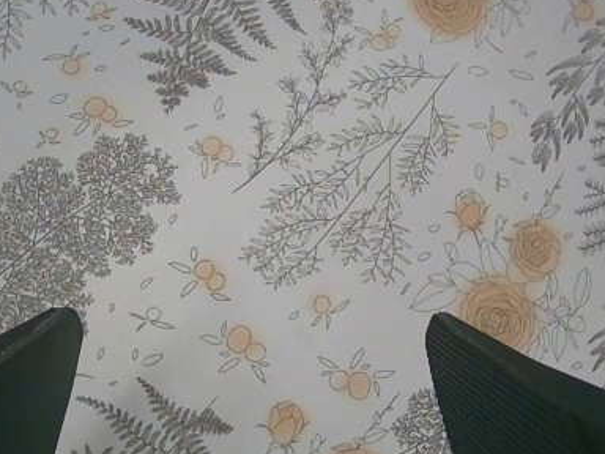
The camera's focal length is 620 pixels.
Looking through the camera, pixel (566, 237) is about 32.7 centimetres away.
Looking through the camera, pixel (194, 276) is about 28.9 centimetres away.
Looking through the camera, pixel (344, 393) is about 29.1 centimetres away.
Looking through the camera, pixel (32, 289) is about 27.5 centimetres away.
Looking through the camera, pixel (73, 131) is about 29.2 centimetres away.
